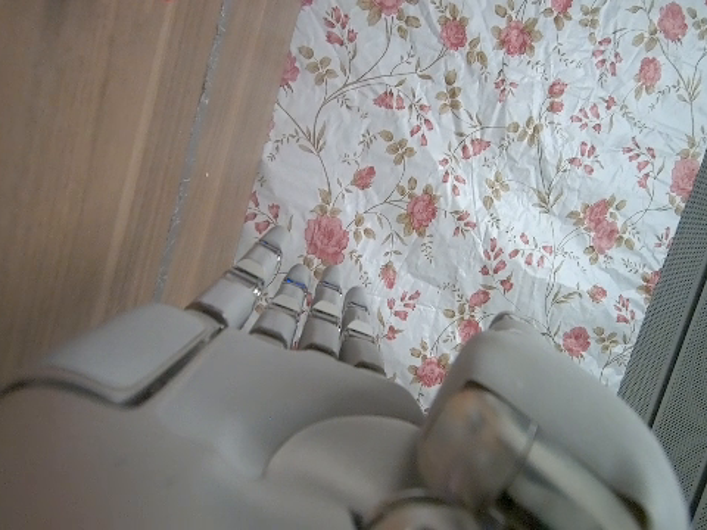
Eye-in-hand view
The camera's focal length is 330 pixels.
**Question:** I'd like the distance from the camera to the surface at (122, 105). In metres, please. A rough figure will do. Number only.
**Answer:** 0.19

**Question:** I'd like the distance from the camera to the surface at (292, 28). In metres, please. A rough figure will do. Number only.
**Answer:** 0.52

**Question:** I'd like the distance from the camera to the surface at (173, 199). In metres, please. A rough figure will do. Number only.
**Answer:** 0.28

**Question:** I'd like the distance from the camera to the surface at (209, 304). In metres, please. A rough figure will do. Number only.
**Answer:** 0.10

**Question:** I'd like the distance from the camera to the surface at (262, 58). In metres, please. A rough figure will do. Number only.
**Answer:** 0.41

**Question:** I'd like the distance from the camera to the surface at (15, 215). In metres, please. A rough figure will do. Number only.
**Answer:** 0.14

